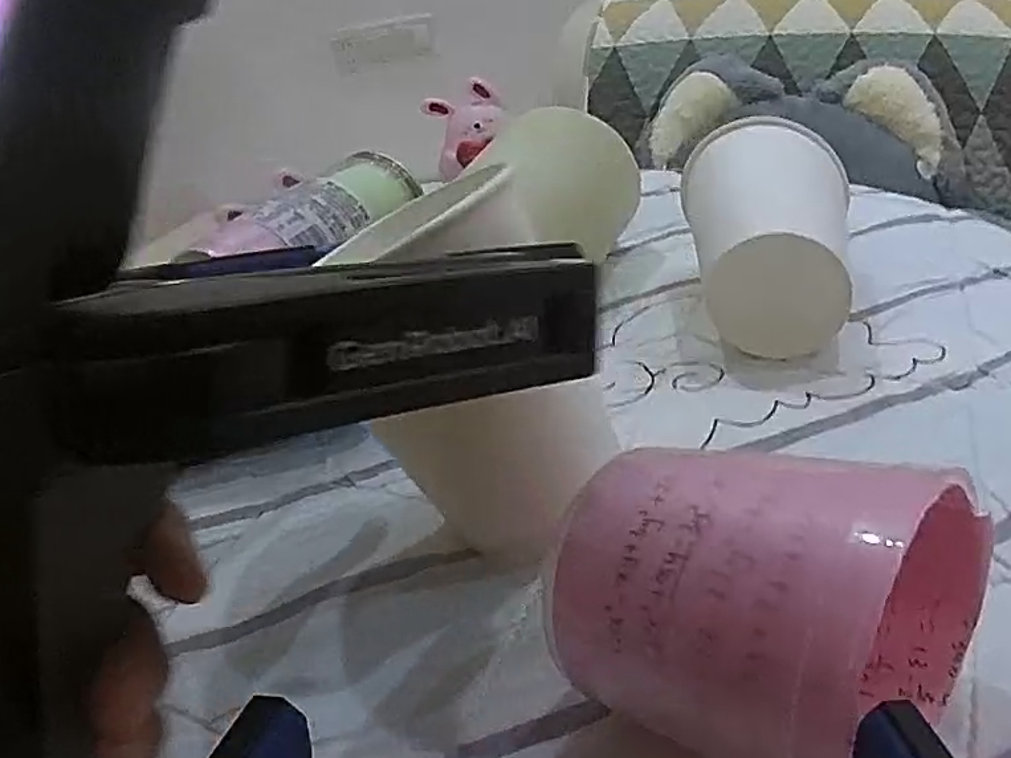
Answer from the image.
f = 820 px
The width across the pink cup seen at [742, 602] works out to 0.06 metres.
Of the pink cup seen at [742, 602] and the white cup seen at [500, 464], the one in front from the camera's view is the pink cup.
From the pink cup seen at [742, 602] to the white cup seen at [500, 464] it is 0.09 metres.
Looking through the camera, the paper cup seen at [765, 188] is about 0.28 metres away.
